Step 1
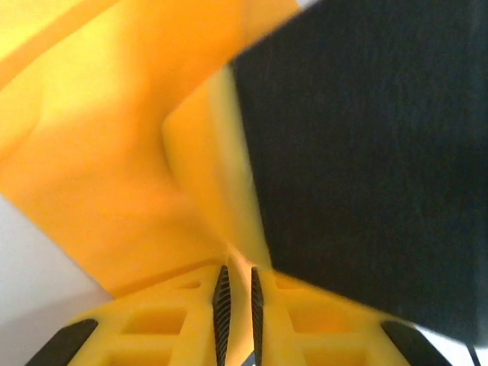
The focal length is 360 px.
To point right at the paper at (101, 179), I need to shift 3 centimetres left and 3 centimetres up.
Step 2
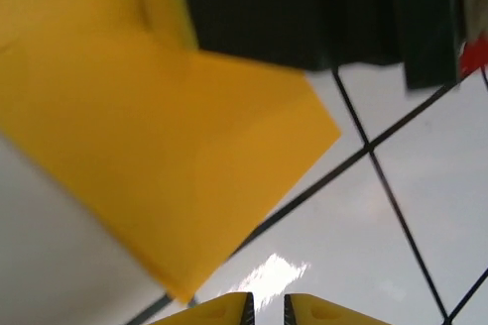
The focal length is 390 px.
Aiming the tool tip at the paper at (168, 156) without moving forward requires 3 centimetres left and 2 centimetres up.
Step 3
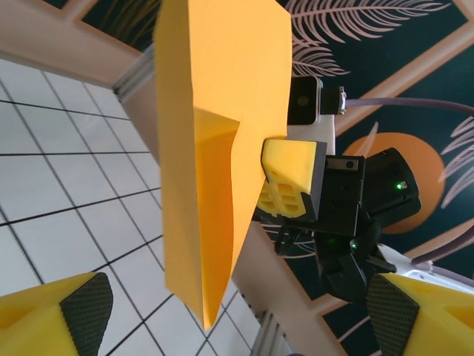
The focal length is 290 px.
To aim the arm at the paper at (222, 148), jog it 1 centimetre left and 3 centimetres up.
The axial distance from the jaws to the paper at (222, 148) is 5 centimetres.
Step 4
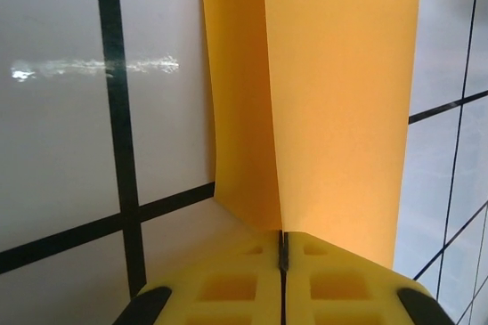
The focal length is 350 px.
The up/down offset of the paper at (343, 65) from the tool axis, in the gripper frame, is 4 centimetres up.
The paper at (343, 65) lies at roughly 11 centimetres from the camera.
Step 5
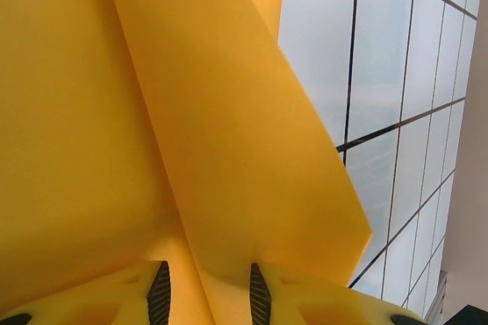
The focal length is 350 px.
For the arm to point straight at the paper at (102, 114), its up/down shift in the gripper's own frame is 4 centimetres up.
